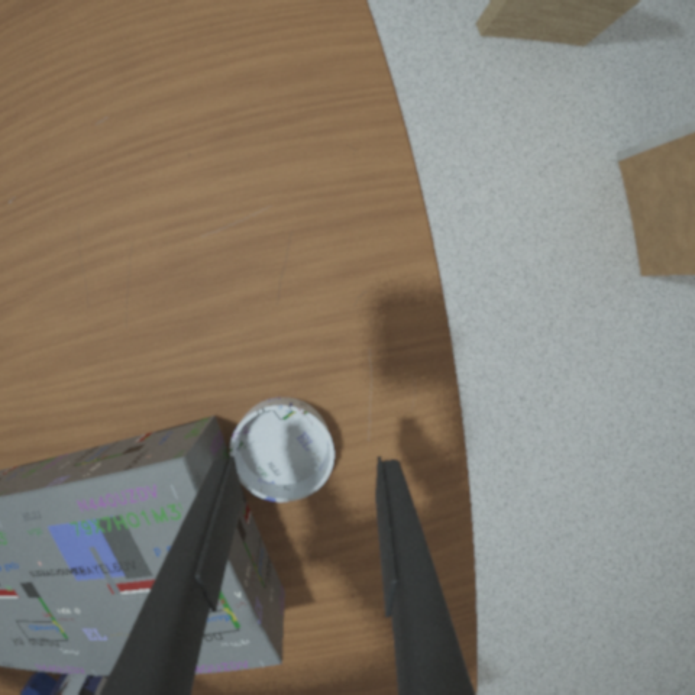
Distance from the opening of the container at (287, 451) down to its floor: 13 millimetres
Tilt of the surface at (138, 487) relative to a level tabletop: 0 deg
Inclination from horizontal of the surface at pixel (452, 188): 0 deg
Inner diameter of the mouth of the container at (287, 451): 39 millimetres
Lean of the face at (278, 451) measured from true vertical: 90 deg
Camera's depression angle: 81 deg
